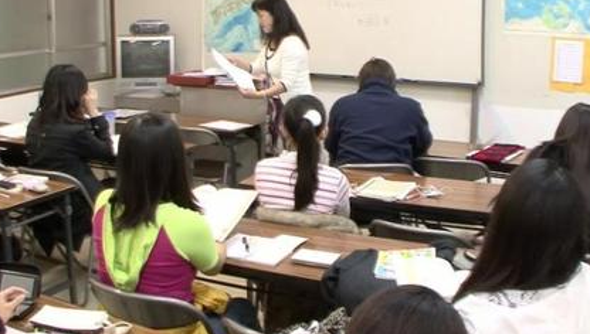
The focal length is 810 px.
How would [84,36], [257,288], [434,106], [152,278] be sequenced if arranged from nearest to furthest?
[152,278]
[257,288]
[434,106]
[84,36]

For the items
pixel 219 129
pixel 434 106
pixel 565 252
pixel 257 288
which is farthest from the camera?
pixel 434 106

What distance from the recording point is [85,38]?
24.6ft

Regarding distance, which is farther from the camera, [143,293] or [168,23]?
[168,23]

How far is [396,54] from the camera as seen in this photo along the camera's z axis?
6289 millimetres

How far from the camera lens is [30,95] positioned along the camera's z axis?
6.71 meters

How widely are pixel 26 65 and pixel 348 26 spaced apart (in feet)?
9.10

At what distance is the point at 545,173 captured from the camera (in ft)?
6.09

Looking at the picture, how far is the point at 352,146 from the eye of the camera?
167 inches

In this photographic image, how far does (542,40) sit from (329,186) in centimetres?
327

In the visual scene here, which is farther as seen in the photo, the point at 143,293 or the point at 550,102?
the point at 550,102

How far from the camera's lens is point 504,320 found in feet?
5.98

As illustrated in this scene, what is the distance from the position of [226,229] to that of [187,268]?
45cm

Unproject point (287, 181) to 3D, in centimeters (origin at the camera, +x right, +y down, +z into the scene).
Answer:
(-3, 6, 316)

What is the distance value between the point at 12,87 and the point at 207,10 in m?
1.83

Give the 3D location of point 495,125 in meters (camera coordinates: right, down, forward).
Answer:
(1.49, -0.31, 6.10)

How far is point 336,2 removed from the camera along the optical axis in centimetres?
645

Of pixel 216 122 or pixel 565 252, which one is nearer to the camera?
pixel 565 252

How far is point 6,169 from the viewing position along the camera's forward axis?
4.10 m

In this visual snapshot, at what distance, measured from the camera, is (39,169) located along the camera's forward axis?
428 centimetres

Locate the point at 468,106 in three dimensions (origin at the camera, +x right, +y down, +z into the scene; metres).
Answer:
(1.31, -0.46, 6.17)

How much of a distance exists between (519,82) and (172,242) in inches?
166

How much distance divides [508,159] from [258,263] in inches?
89.3
